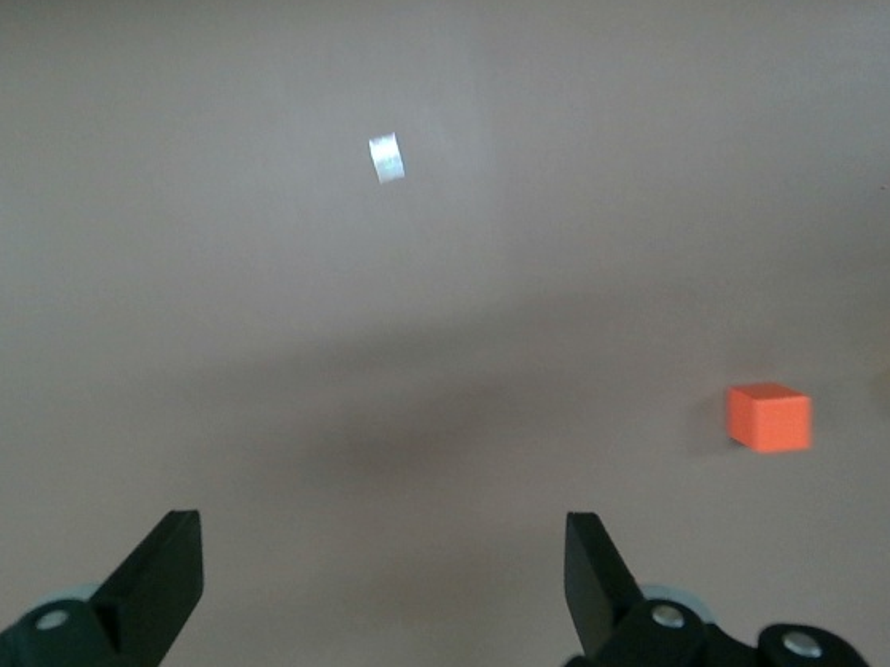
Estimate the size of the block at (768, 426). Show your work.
Real size ≈ 6.7 cm
Edges: (768, 382), (768, 452)
Apparent size = 452 − 382 = 70 px
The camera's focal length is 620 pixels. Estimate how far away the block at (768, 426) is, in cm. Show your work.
Depth = focal length × real size / apparent size = 620 × 6.7 / 70 = 59.3 cm
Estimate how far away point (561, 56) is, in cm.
55.0
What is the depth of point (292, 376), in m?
0.567
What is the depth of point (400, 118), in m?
0.549
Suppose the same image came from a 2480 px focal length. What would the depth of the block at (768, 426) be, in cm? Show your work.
Depth = focal length × real size / apparent size = 2480 × 6.7 / 70 = 237.4 cm
